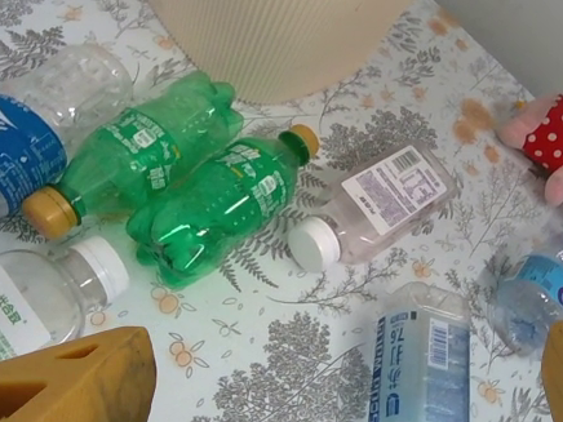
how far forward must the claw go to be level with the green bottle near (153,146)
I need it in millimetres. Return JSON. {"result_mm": 230}
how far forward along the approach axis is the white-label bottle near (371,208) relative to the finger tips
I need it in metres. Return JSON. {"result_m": 0.274}
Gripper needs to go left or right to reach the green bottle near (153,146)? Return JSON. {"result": "left"}
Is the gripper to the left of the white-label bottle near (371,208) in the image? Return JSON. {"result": true}
